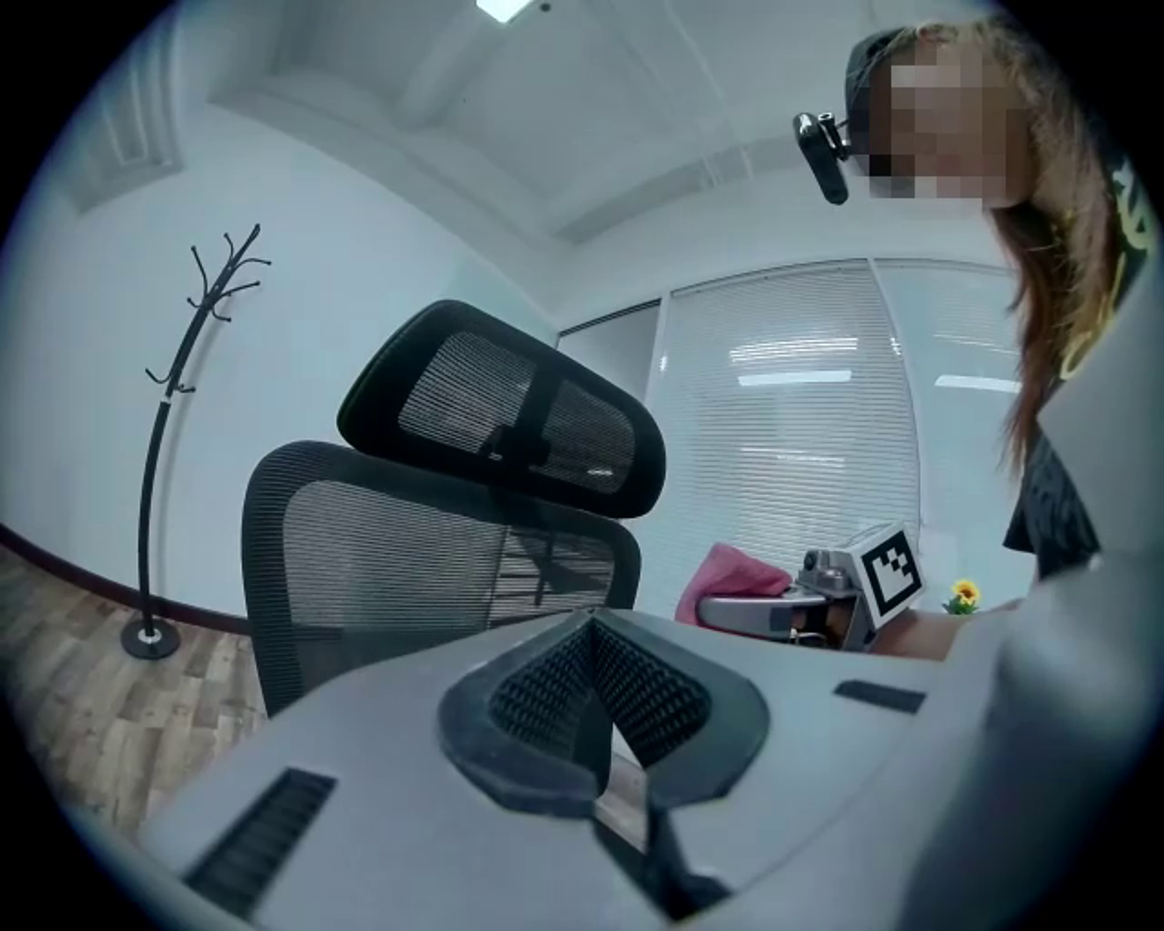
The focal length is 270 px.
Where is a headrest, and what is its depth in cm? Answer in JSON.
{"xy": [462, 395], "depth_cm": 23.8}
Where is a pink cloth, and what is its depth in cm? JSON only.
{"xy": [730, 570], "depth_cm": 20.6}
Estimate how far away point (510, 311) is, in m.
1.707
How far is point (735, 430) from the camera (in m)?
1.057
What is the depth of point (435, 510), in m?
0.281
